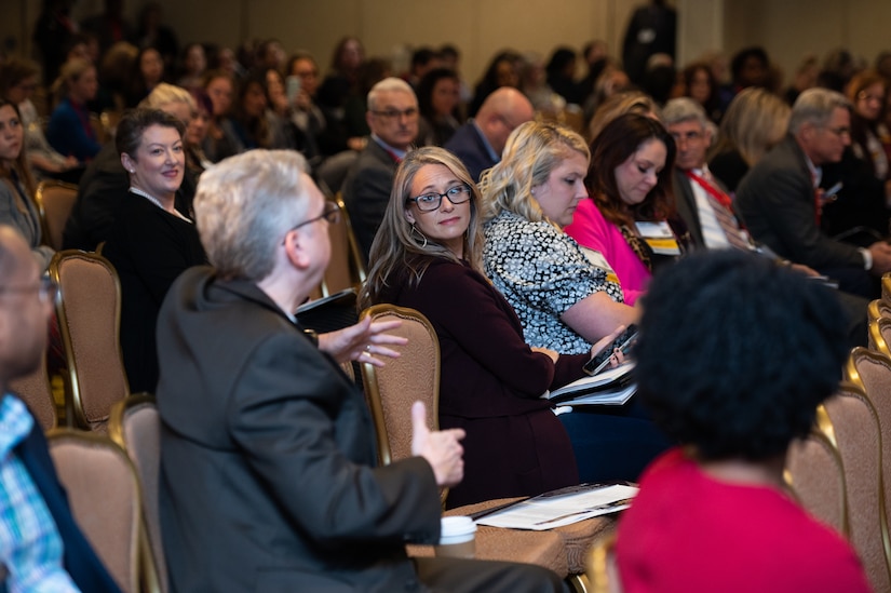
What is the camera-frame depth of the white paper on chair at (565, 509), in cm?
542.2
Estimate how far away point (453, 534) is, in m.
4.449
